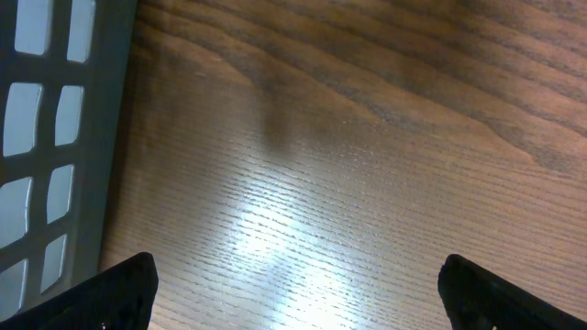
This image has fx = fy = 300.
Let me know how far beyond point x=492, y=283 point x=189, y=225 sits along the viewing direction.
4.5 inches.
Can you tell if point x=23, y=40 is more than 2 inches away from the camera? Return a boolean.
True
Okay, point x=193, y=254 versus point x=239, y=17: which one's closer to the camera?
Point x=239, y=17.
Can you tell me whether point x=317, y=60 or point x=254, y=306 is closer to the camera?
Point x=317, y=60.
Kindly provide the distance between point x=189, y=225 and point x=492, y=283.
6.4 inches.
